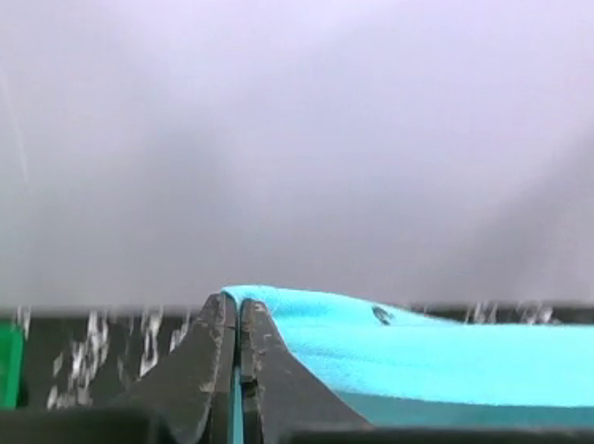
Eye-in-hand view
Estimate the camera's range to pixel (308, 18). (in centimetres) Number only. 61.9
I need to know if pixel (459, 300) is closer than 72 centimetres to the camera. no
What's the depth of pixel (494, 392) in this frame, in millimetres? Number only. 180
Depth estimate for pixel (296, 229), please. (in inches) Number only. 31.9
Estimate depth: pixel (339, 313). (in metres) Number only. 0.183
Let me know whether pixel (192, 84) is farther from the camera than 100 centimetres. no
